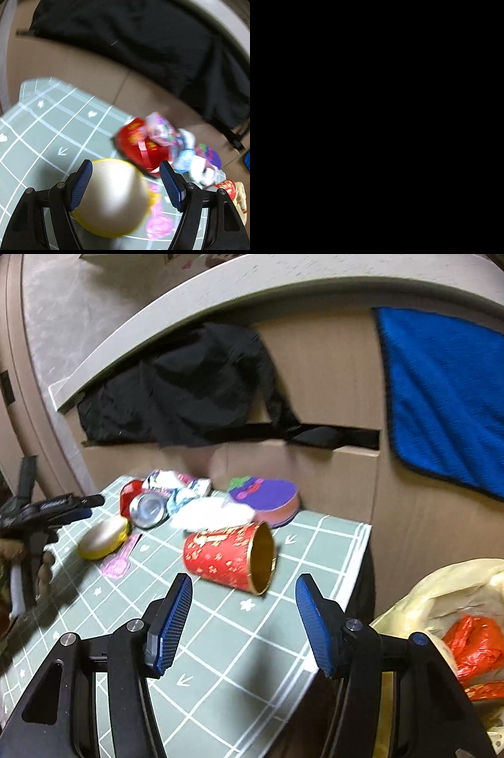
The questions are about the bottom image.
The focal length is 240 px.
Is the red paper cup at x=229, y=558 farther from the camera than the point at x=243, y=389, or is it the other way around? point at x=243, y=389
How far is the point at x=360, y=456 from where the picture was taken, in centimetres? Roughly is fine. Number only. 25
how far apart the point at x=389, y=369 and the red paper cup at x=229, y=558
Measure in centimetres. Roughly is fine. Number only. 23
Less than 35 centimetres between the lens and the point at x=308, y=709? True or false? true
